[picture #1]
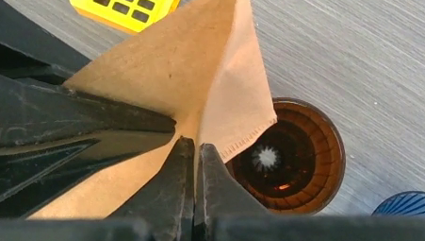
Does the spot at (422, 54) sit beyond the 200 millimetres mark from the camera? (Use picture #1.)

Yes

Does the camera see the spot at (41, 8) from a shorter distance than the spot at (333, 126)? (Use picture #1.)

No

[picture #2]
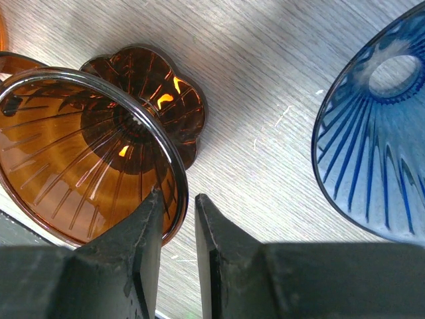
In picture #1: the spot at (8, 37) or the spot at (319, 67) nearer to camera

The spot at (8, 37)

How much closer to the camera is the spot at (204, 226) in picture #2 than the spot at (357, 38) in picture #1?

357 millimetres

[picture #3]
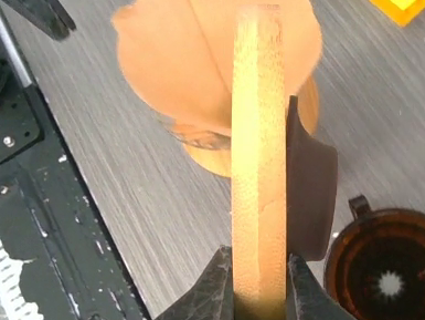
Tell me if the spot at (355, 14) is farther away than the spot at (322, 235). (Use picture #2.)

No

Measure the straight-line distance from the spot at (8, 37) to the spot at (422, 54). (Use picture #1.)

Approx. 464 millimetres

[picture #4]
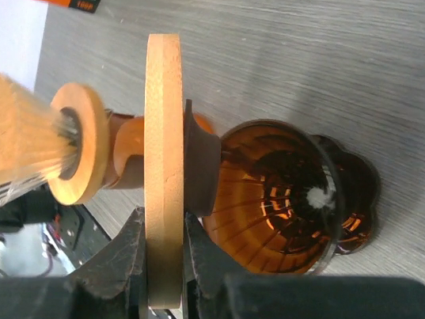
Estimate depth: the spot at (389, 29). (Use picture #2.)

Approx. 85 millimetres

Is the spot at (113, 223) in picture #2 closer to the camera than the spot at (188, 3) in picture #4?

Yes

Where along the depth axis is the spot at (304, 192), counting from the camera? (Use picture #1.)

Approx. 381 millimetres

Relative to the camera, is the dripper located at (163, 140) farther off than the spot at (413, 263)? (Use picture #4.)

No

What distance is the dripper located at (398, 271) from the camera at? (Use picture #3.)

Approx. 371 millimetres

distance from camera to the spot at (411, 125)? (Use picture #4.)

Approx. 239 millimetres

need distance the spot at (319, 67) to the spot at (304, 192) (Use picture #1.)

Approx. 145 millimetres

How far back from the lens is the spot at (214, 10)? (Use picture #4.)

Approx. 358 millimetres

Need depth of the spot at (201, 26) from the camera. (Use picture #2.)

Approx. 166 millimetres

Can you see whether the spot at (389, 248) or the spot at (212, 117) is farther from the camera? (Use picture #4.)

The spot at (212, 117)

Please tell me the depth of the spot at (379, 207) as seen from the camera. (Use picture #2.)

Approx. 127 millimetres

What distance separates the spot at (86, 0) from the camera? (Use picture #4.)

Approx. 504 millimetres

